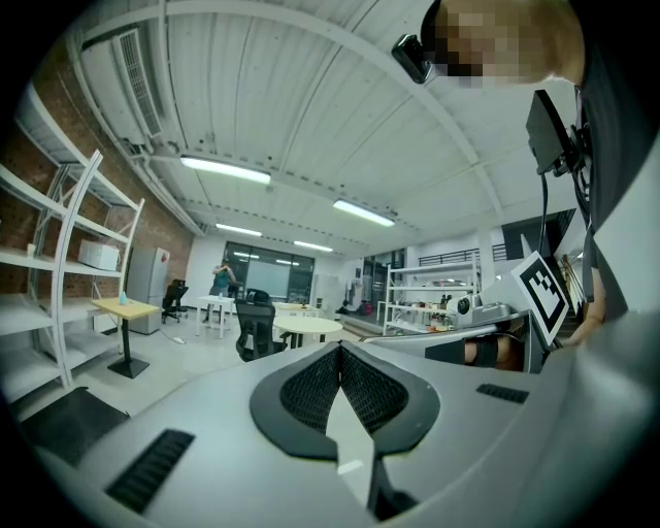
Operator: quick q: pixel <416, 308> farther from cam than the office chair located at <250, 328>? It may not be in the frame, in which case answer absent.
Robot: yes
